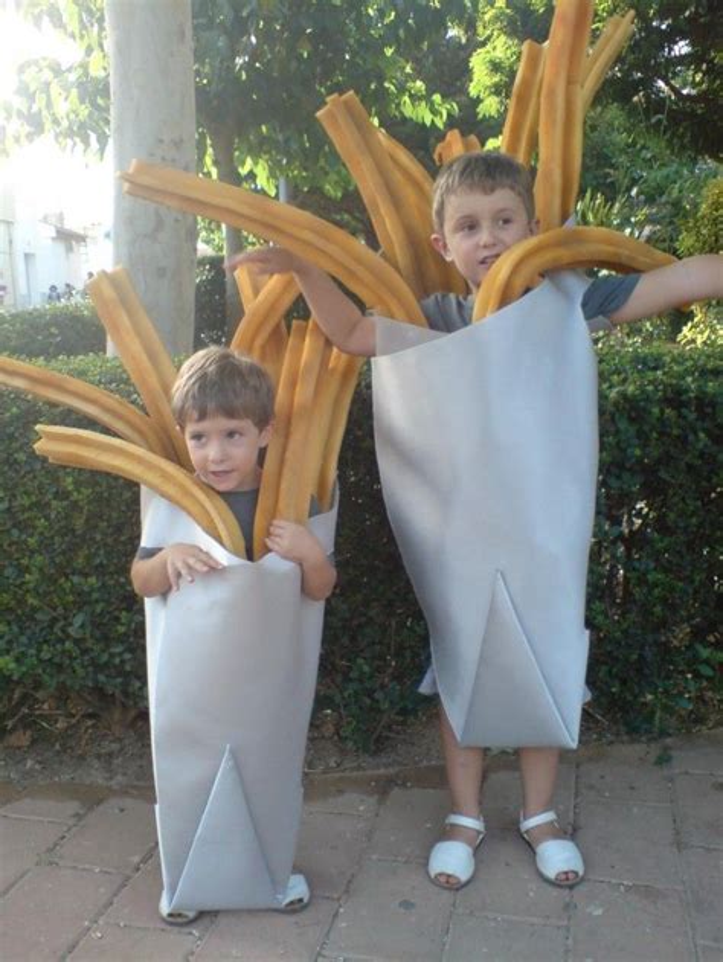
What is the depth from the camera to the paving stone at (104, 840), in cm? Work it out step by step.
Edges: (62, 840), (155, 840)
Physical span parallel to the image plane ~ 26.7 cm
Apparent span = 155 - 62 = 93 px
Focal length ~ 930 px
Distance from the camera = focal length * physical span / apparent span = 930 * 26.7 / 93 = 267.0 cm
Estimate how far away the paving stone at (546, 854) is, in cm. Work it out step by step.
Edges: (460, 852), (581, 854)
Physical span parallel to the image plane ~ 30.9 cm
Apparent span = sqrt((581 - 460)**2 + (854 - 852)**2) = 121 px
Distance from the camera = focal length * physical span / apparent span = 930 * 30.9 / 121 = 237.5 cm
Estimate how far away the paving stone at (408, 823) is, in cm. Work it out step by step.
Edges: (374, 828), (442, 828)
Physical span parallel to the image plane ~ 19.8 cm
Apparent span = 442 - 374 = 68 px
Distance from the camera = focal length * physical span / apparent span = 930 * 19.8 / 68 = 270.8 cm
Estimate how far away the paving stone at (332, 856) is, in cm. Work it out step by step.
Edges: (332, 813), (332, 899)
Physical span parallel to the image plane ~ 24.0 cm
Apparent span = 899 - 813 = 86 px
Distance from the camera = focal length * physical span / apparent span = 930 * 24.0 / 86 = 259.5 cm
